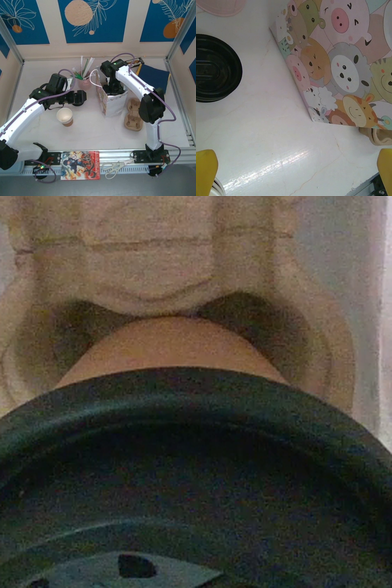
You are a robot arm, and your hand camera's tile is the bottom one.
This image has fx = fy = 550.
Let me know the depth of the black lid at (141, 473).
7.0 centimeters.

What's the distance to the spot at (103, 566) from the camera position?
6.6 centimeters.

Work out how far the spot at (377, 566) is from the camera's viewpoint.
7.5 centimeters.

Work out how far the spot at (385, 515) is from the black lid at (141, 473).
3.8 centimeters.

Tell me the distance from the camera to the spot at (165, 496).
6.6 centimeters.

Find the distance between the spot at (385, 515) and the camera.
8.3 centimeters.

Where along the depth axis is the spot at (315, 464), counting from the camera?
8.0 centimeters.

